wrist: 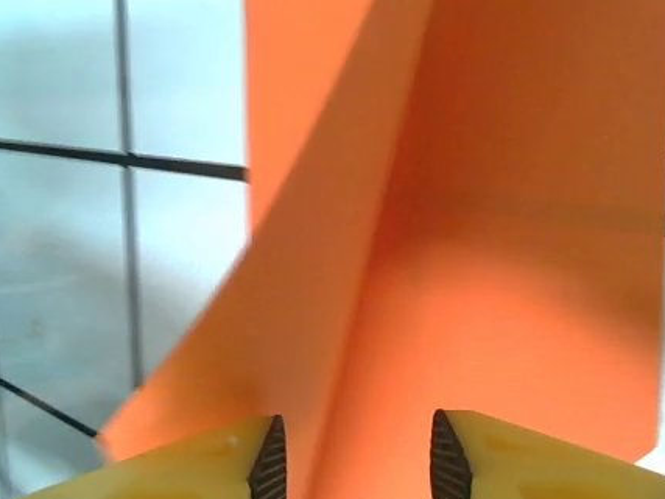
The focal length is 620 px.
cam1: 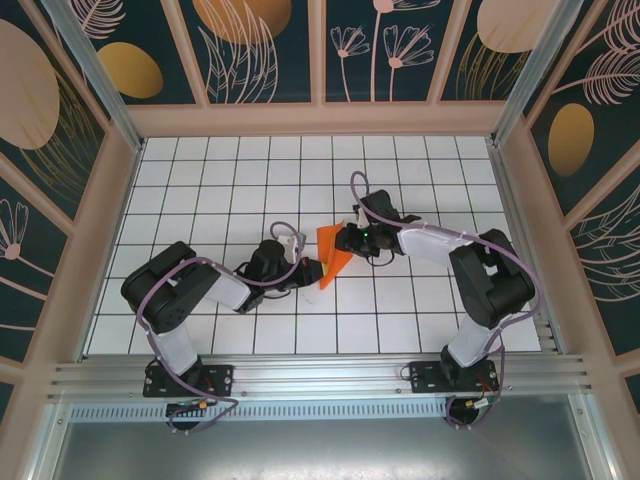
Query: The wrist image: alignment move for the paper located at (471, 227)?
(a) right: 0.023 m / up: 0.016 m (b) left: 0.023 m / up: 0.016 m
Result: (a)
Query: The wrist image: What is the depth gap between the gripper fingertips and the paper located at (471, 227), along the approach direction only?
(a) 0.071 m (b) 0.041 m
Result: (b)
